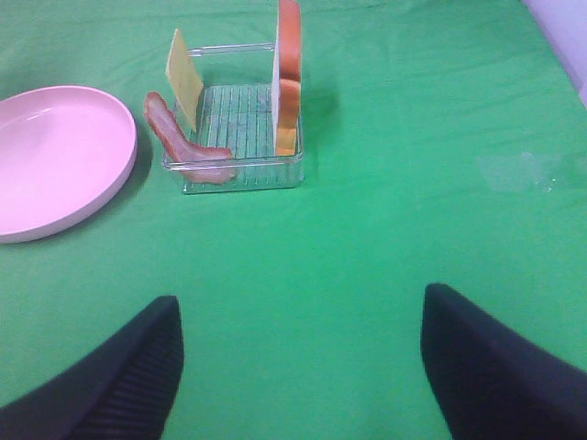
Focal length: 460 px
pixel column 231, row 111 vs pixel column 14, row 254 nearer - pixel column 14, row 254
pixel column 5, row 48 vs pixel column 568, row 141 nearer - pixel column 568, row 141
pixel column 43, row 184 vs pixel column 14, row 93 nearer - pixel column 43, row 184
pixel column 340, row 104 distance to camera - 53.9 cm
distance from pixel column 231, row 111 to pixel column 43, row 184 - 21.4 cm
